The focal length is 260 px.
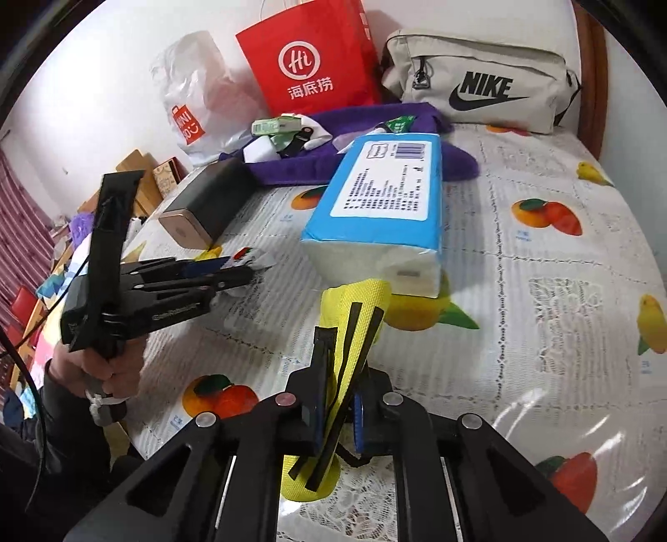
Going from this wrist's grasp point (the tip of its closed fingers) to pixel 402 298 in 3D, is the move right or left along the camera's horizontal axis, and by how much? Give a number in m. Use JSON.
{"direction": "right", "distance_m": 0.044}

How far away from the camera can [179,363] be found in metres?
0.199

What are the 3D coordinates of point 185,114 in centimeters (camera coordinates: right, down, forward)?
(-32.7, -36.0, 38.6)

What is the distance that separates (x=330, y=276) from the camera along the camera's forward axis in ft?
0.626

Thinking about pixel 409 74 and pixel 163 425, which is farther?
pixel 409 74

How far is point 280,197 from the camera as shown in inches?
12.25

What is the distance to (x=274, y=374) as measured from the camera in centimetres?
17.2

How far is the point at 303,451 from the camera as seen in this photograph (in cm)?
6.3

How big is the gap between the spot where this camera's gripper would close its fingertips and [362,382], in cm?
4.3

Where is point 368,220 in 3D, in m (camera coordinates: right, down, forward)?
(0.018, -0.039, 0.156)

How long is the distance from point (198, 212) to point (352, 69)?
354mm

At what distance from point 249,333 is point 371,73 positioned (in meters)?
0.471

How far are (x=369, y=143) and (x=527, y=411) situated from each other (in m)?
0.252

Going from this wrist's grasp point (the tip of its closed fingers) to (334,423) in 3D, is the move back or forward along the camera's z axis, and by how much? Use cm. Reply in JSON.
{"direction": "back", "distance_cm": 4.9}

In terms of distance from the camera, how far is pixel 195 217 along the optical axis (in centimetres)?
26.0

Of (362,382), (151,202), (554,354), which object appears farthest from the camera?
(151,202)

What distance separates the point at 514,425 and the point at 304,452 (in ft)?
0.407

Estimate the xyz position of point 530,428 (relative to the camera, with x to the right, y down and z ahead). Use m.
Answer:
(0.112, 0.085, 0.101)

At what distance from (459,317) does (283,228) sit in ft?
0.656

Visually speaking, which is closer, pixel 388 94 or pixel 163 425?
pixel 163 425

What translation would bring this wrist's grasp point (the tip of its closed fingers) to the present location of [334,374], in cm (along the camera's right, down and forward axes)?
(-0.3, -0.3, -3.8)

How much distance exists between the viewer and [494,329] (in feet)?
0.481

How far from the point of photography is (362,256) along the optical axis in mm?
159

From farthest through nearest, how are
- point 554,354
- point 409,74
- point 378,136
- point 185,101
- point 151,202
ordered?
point 151,202 > point 185,101 > point 409,74 > point 378,136 > point 554,354

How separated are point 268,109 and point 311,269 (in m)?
0.473

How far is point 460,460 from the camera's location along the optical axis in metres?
0.051
